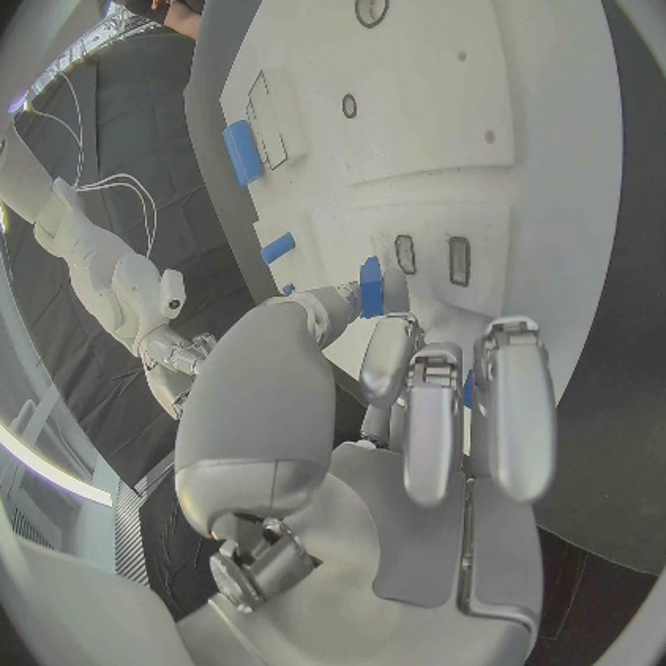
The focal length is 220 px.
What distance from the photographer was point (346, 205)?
6.28 inches

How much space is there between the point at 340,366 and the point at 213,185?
48.3cm

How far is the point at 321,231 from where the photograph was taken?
204 mm

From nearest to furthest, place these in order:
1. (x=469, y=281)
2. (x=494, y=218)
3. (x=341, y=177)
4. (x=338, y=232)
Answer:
(x=494, y=218), (x=469, y=281), (x=341, y=177), (x=338, y=232)

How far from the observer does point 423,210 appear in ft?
0.344

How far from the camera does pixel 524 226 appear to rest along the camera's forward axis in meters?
0.070

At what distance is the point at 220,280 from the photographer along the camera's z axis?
1033 mm

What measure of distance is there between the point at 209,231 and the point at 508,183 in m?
1.140

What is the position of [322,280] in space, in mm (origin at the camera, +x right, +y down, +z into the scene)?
(-12, -48, 240)

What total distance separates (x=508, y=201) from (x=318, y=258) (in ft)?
0.608

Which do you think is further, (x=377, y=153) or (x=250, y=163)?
(x=250, y=163)

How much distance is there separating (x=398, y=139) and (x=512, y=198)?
0.064m

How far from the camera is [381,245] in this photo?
0.145 m

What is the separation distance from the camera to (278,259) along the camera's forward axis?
0.292 m

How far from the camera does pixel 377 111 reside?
92 mm

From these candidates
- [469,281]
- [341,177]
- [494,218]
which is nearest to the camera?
[494,218]

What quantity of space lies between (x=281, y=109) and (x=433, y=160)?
129 mm

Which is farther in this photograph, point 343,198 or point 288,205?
point 288,205

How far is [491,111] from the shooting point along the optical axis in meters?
0.054

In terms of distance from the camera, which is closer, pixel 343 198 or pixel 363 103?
pixel 363 103

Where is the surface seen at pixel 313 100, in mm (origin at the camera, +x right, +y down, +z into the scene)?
(-18, -136, 121)

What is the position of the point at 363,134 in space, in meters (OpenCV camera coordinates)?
(0.017, -0.097, 0.107)
